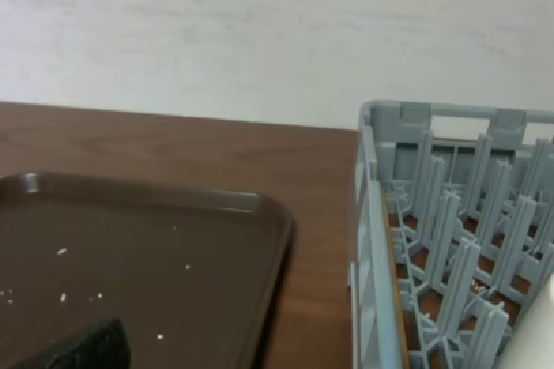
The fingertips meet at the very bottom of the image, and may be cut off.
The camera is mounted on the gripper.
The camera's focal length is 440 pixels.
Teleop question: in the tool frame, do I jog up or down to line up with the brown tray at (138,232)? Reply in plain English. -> Move down.
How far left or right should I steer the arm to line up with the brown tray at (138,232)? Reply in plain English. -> About 17.8 centimeters to the left.
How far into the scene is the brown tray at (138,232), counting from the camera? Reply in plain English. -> Around 38.9 centimeters.
